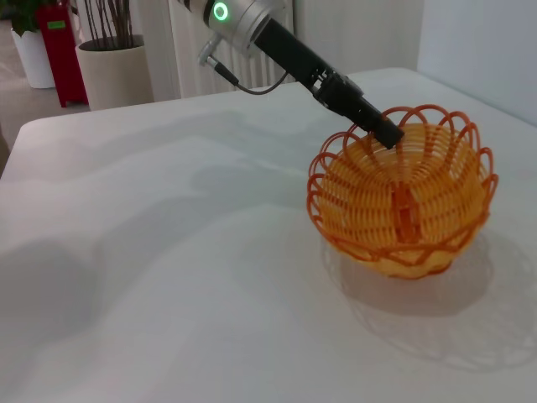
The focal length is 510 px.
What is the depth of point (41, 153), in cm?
61.0
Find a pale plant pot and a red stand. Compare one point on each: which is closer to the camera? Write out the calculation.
Pale plant pot: at (114, 75), depth ≈ 192.6 cm
Red stand: at (53, 17), depth ≈ 252.3 cm
Compare the depths: 192.6 < 252.3
Closer to the camera: pale plant pot
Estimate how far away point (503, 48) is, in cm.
64.1
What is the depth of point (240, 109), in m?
0.712
